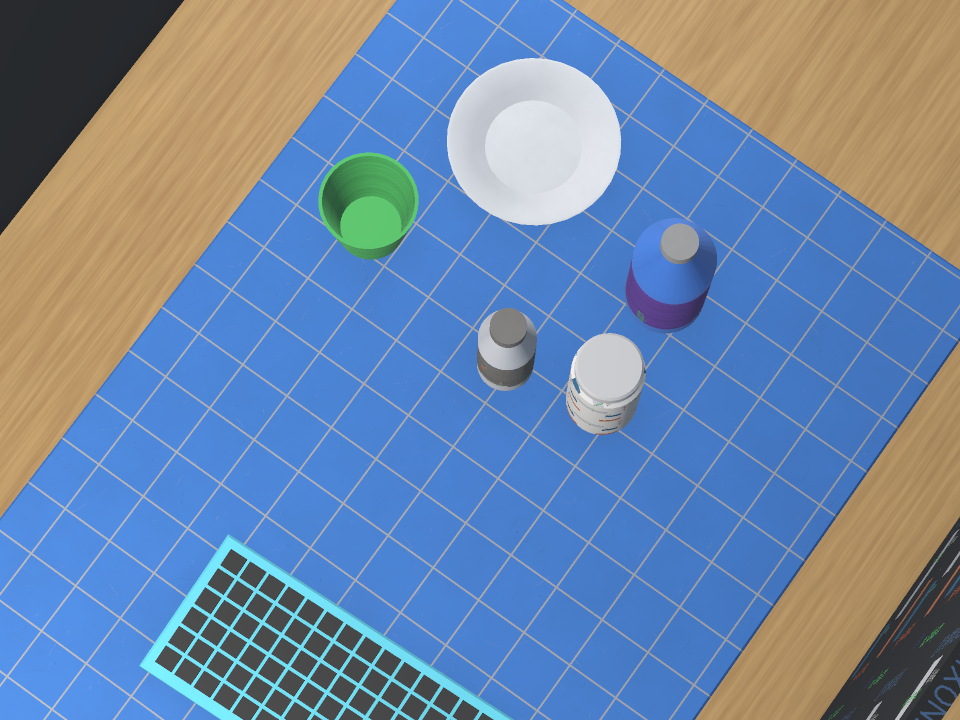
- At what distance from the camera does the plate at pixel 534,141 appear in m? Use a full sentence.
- The plate at pixel 534,141 sits 2.51 metres from the camera.
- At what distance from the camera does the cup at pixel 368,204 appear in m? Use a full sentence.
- The cup at pixel 368,204 sits 2.50 metres from the camera.
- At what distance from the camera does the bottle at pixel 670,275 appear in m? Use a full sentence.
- The bottle at pixel 670,275 sits 2.35 metres from the camera.
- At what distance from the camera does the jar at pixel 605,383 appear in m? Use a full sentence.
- The jar at pixel 605,383 sits 2.34 metres from the camera.
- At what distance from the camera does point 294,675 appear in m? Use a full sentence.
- Point 294,675 sits 2.40 metres from the camera.
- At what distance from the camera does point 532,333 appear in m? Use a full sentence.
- Point 532,333 sits 2.38 metres from the camera.
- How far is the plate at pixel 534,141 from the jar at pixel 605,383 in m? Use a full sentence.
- The distance of the plate at pixel 534,141 from the jar at pixel 605,383 is about 0.28 metres.
